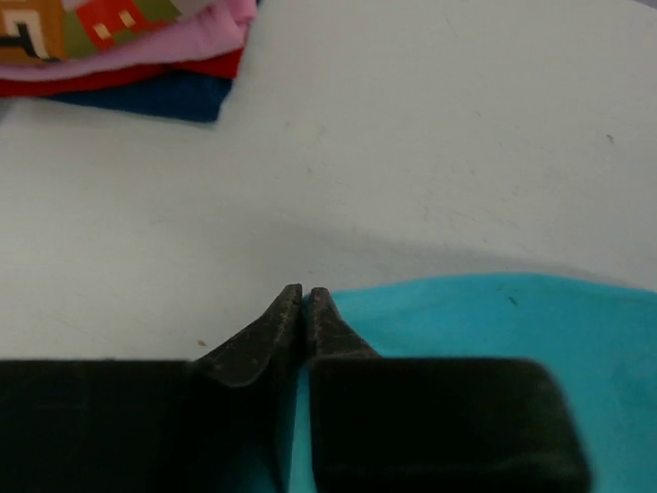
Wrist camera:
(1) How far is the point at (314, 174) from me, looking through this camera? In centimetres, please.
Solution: roughly 35.4 centimetres
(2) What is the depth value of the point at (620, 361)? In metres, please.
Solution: roughly 0.321 metres
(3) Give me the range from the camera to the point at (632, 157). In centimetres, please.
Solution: roughly 37.7 centimetres
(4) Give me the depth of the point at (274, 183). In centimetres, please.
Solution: roughly 35.0 centimetres
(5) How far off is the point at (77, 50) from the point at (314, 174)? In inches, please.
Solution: roughly 7.5 inches
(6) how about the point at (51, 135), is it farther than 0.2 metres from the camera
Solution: yes
